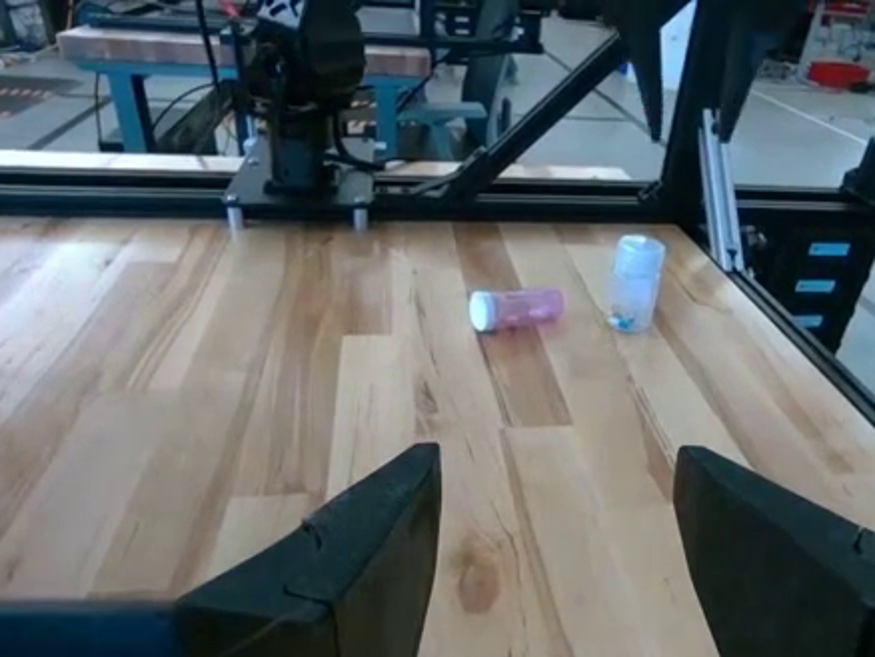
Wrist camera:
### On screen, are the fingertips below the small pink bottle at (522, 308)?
yes

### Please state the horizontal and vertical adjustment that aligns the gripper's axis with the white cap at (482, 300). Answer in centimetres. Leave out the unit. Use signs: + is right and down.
-3.1, 5.2

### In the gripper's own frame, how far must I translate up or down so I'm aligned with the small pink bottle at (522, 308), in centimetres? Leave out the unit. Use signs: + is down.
6.0

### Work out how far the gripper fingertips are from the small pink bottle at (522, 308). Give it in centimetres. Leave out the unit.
34.1

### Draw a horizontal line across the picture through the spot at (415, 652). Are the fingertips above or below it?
above

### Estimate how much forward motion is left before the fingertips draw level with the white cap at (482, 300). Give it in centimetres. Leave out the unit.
32.5

